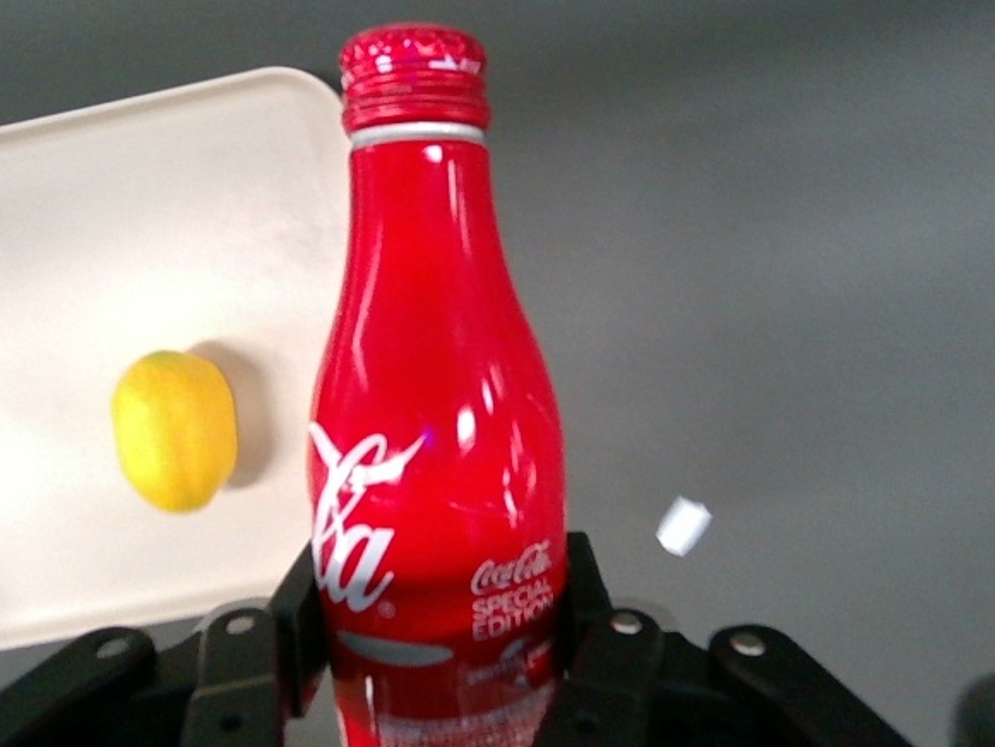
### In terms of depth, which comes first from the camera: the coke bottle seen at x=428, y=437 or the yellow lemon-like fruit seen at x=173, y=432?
coke bottle

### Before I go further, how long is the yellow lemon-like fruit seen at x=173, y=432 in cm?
7.7

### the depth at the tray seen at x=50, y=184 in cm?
31.9

